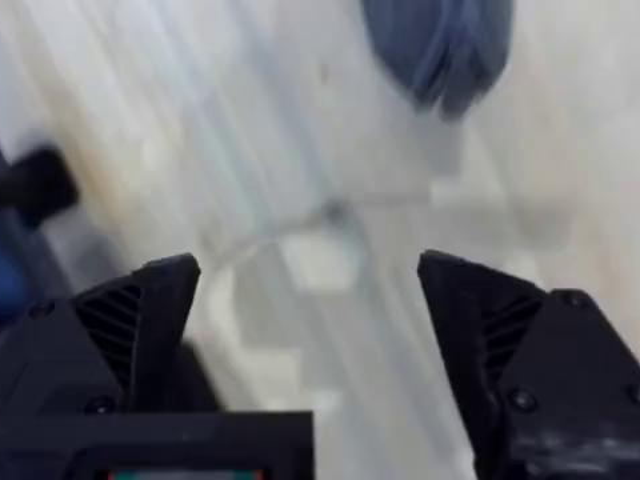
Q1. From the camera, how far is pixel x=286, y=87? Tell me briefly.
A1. Looks like 12.9 in.

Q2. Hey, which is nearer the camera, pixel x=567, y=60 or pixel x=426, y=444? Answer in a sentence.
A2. Pixel x=567, y=60 is closer.

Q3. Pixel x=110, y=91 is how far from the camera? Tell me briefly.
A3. Close to 13.5 in.

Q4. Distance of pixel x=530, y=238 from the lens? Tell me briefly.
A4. Close to 12.9 in.

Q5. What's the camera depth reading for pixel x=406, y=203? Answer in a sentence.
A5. That's 13.1 in.

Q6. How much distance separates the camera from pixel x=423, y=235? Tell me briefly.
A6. 13.2 in or so.

